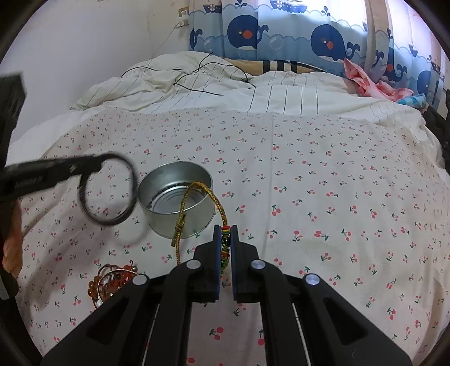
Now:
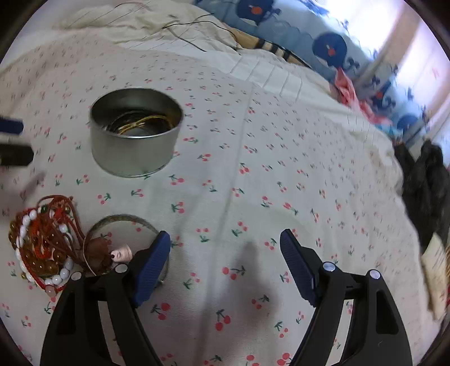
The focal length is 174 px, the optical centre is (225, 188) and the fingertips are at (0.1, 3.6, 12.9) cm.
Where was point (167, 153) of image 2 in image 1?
[209, 214]
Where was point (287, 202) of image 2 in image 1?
[318, 230]
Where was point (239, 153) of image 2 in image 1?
[270, 196]
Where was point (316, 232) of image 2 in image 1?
[350, 250]
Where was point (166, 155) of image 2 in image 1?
[209, 214]
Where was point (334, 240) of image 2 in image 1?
[371, 250]
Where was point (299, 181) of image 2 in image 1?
[330, 205]
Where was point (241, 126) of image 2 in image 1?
[269, 167]
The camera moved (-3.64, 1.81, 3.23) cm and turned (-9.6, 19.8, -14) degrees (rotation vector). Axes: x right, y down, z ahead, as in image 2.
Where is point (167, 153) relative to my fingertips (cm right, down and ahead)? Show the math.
Match in image 1: (209, 214)
Lens distortion: too large to triangulate
Depth by eye ≈ 15.9 cm
Right of the camera ≈ -5.6 cm
Down from the camera ≈ -3.4 cm
Offset = (right, down, depth) - fingertips = (-5.6, -3.4, 15.9) - (0.1, 3.6, 12.9) = (-5.7, -7.0, 3.0) cm
Would the fingertips close on that exact spot? no
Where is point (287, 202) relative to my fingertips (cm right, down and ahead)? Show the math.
Match in image 1: (318, 230)
Lens distortion: too large to triangulate
Depth by eye ≈ 17.9 cm
Right of the camera ≈ 6.7 cm
Down from the camera ≈ 1.5 cm
Offset = (right, down, depth) - fingertips = (6.7, 1.5, 17.9) - (0.1, 3.6, 12.9) = (6.6, -2.1, 5.0) cm
Would the fingertips close on that exact spot? no
